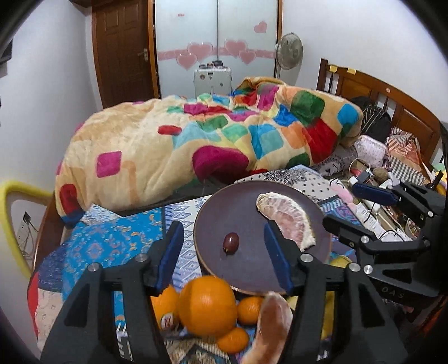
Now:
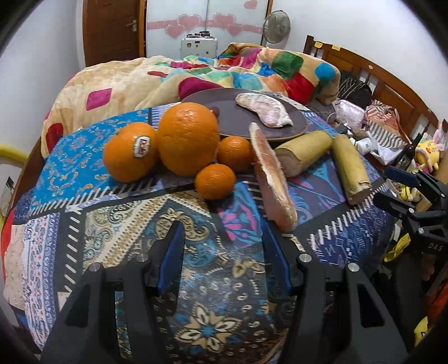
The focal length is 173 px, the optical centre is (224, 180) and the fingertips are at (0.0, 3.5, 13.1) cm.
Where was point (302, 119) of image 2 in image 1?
[326, 235]
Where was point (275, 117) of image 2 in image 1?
[298, 240]
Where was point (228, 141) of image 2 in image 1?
[247, 306]
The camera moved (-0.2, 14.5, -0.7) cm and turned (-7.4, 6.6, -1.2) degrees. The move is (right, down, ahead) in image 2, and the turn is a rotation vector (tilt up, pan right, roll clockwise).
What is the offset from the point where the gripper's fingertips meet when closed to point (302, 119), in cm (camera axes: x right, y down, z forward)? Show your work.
In image 1: (326, 235)
Lens distortion: too large to triangulate
Depth by eye ≈ 23.5 cm
Right of the camera ≈ 12.1 cm
Down from the camera ≈ -9.4 cm
Offset = (right, down, depth) − fingertips = (12.1, -9.4, 23.5) − (0.0, 3.5, 13.1) = (12.1, -12.9, 10.4) cm
Would the fingertips close on that exact spot? no
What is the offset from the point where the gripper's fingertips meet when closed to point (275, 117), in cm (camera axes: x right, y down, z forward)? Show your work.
In image 1: (298, 240)
Lens distortion: too large to triangulate
Depth by eye ≈ 23.1 cm
Right of the camera ≈ 7.4 cm
Down from the camera ≈ -9.2 cm
Offset = (right, down, depth) − fingertips = (7.4, -9.2, 23.1) − (0.0, 3.5, 13.1) = (7.4, -12.7, 10.0) cm
Would the fingertips close on that exact spot? no
